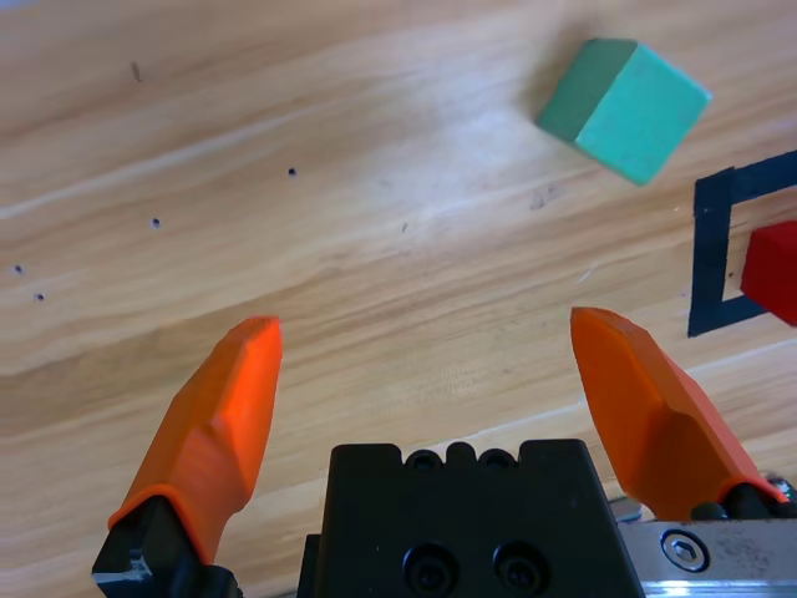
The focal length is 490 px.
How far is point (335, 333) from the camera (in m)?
0.267
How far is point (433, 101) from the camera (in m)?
0.211
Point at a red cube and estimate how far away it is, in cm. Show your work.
Pixel: (775, 273)
Edge pixels: (768, 226), (768, 310)
Size in the image = 310 - 226 = 84 px
Real size ≈ 4.6 cm
Distance = focal length * real size / size in the image = 490 * 4.6 / 84 = 26.8 cm
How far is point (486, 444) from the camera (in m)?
0.325
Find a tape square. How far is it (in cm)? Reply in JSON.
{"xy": [712, 256], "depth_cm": 27.0}
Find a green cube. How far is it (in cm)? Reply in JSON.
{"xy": [623, 105], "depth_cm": 18.1}
